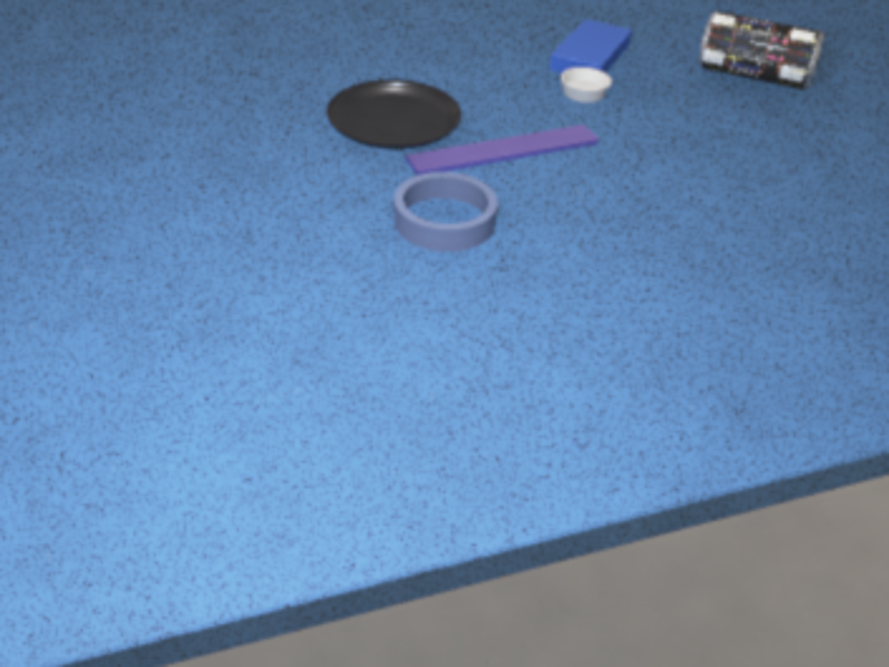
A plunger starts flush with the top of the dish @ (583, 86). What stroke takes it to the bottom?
1.3 centimeters
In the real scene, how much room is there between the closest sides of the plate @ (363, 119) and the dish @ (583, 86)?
12.5 centimeters
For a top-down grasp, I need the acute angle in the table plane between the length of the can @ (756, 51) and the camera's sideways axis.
23 deg
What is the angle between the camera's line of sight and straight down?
50 deg
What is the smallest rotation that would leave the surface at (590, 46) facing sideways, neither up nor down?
90 deg
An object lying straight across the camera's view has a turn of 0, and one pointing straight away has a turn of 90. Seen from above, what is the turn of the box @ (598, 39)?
64 deg
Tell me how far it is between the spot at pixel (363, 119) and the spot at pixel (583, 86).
25.2 centimeters
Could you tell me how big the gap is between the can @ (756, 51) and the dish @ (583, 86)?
11.6 centimeters
